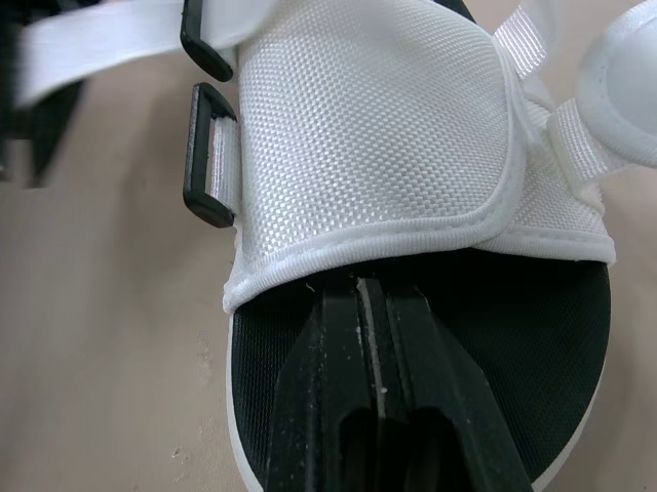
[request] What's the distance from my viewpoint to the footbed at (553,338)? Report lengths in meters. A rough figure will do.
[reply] Looks like 0.10 m.
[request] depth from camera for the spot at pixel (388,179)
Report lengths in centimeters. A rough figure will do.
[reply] Somewhere near 9 cm.
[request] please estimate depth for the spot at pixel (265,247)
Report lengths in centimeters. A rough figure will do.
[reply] Its depth is about 9 cm.
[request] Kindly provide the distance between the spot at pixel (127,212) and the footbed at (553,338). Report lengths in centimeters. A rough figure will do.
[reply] Roughly 15 cm in a straight line.
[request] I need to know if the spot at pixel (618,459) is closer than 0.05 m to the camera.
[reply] no
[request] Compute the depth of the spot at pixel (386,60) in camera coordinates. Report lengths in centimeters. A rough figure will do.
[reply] That's 10 cm.
